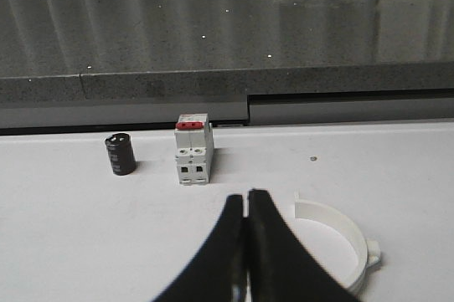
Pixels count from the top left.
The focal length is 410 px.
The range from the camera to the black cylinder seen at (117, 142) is 51 cm.
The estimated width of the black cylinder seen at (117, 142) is 3 cm.
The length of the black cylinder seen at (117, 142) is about 5 cm.
